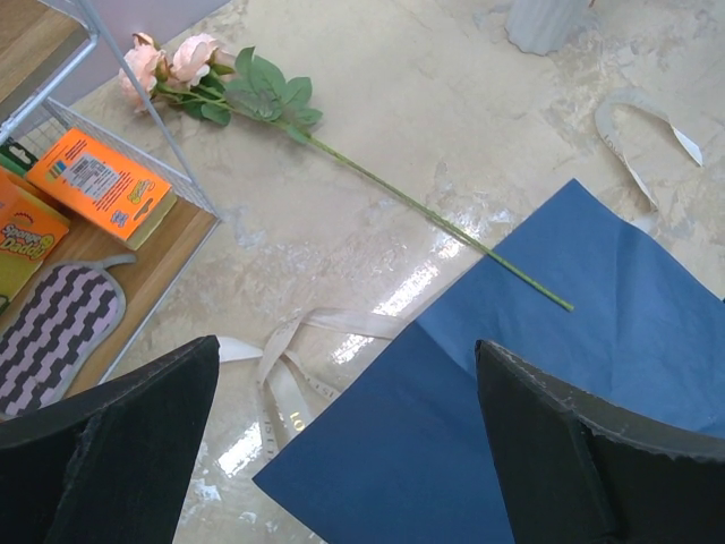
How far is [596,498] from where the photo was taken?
0.234 feet

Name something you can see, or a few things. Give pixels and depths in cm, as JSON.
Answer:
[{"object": "paper", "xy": [279, 364], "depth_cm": 44.2}]

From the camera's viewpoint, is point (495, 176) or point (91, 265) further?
point (495, 176)

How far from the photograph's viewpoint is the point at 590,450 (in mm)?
73

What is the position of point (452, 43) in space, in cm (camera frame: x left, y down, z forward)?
(-11.0, -30.7, 58.1)

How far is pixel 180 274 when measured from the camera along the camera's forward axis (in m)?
0.467

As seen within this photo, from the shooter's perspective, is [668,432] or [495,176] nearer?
[668,432]

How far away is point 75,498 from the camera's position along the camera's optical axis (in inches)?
2.94

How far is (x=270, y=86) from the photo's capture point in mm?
501

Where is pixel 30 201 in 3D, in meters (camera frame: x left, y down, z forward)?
(0.316, -0.069, 0.406)

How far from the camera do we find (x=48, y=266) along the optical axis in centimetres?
43.5

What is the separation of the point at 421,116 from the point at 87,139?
36.9 centimetres

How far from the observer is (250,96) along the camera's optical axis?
494mm

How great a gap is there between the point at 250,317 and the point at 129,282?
12.8cm

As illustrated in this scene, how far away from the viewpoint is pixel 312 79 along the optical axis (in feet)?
1.817

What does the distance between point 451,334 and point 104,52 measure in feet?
1.686

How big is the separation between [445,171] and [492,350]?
1.375 ft
